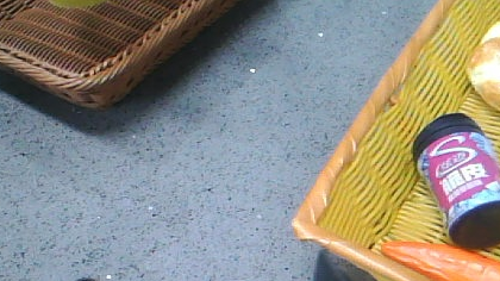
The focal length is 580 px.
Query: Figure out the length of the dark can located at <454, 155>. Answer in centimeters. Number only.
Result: 8.8
